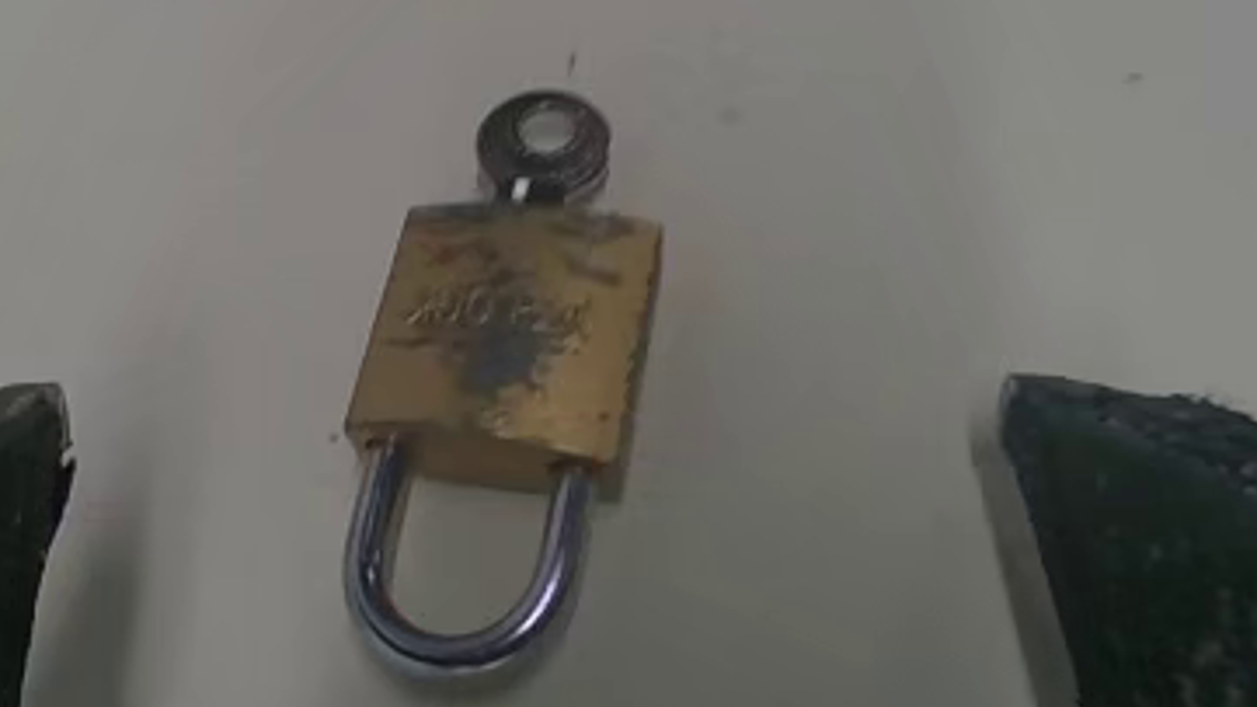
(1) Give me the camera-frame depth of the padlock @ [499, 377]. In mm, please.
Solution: 110mm
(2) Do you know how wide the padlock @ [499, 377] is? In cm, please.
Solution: 2.2cm
